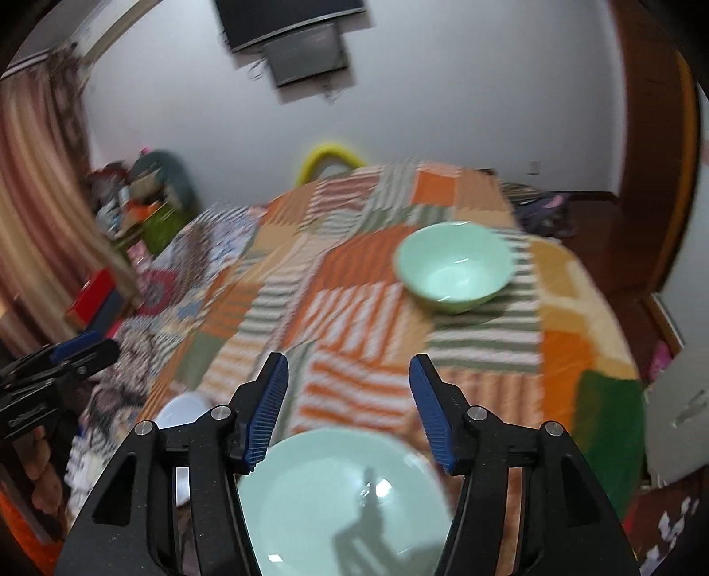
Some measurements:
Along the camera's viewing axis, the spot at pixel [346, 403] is 258 millimeters out.
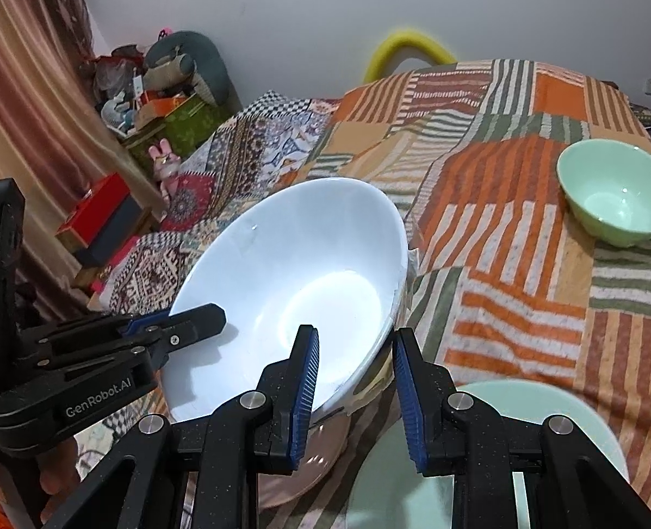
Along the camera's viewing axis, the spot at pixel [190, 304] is 190 millimeters out.
